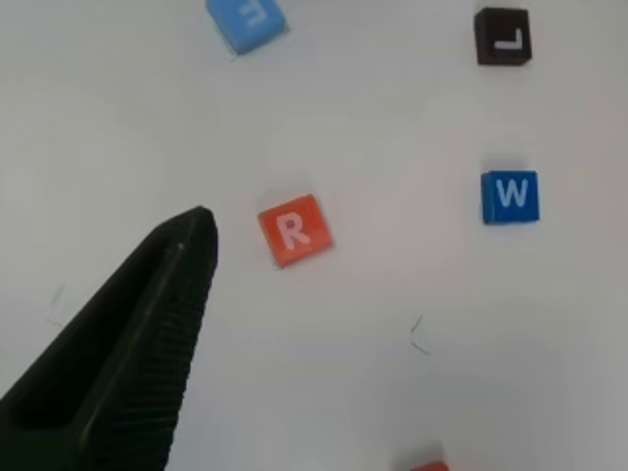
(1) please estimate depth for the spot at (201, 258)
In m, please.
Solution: Estimated at 0.120 meters.
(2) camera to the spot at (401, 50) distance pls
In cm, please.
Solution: Maybe 36.6 centimeters.
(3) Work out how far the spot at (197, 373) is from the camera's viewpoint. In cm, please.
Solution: Somewhere near 33.2 centimeters.
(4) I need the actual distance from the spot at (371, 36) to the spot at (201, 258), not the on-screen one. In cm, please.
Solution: It's about 27.6 centimeters.
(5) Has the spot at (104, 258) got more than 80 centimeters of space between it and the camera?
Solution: no
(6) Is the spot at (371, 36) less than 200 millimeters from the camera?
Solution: no
